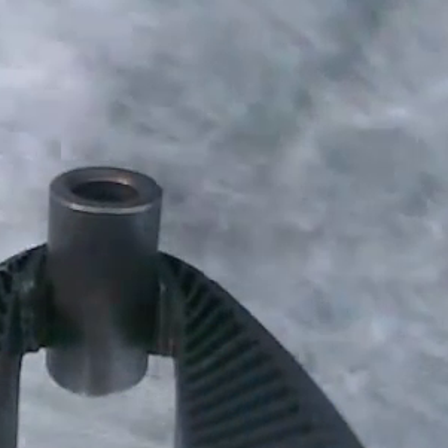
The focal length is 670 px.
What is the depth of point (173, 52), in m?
0.128
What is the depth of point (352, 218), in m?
0.136
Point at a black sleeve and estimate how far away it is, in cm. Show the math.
Position in the image: (104, 228)
Edges: (98, 395), (105, 167)
Apparent size = sqrt((105 - 98)^2 + (395 - 167)^2) = 228 px
True size: about 3.9 cm
Depth = focal length * true size / apparent size = 670 * 3.9 / 228 = 11.5 cm
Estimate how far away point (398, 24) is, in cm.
12.5
